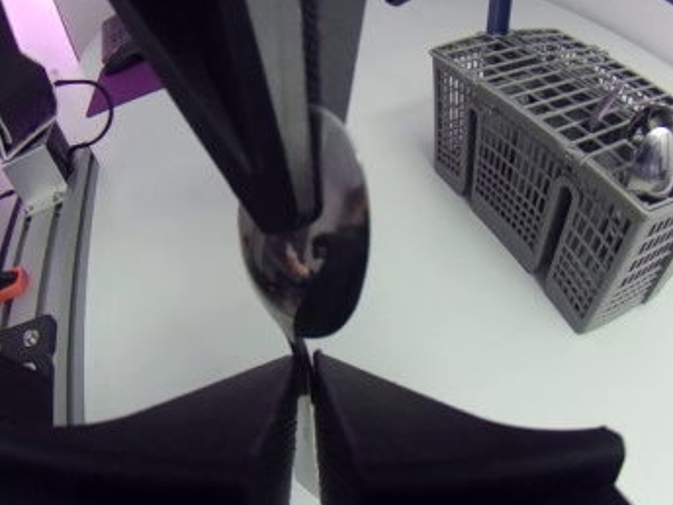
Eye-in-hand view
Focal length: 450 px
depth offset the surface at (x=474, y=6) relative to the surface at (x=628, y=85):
465 mm
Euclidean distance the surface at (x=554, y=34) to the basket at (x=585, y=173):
205 mm
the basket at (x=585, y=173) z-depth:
213 mm
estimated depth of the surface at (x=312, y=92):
73 mm
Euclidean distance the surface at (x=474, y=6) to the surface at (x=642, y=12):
331 mm
